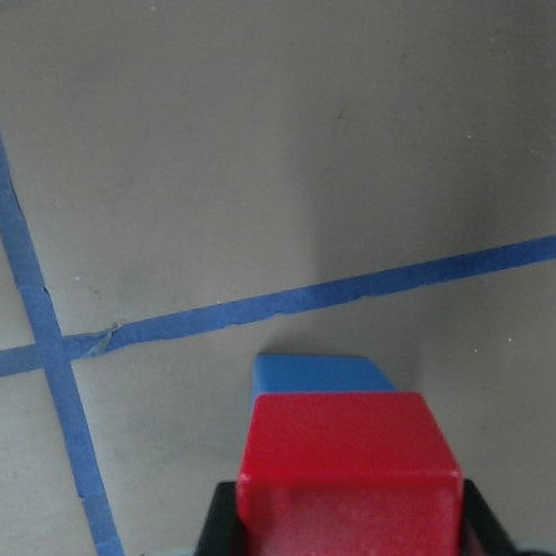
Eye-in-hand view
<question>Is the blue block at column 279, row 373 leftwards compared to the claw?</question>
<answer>yes</answer>
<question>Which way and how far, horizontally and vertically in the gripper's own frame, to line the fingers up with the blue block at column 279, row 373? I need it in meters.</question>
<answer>left by 0.020 m, up by 0.025 m</answer>
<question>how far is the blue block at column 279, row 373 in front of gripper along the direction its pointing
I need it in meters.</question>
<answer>0.057 m</answer>
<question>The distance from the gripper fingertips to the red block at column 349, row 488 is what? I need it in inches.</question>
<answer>1.2 in</answer>
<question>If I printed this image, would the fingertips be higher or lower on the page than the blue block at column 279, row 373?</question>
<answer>lower</answer>
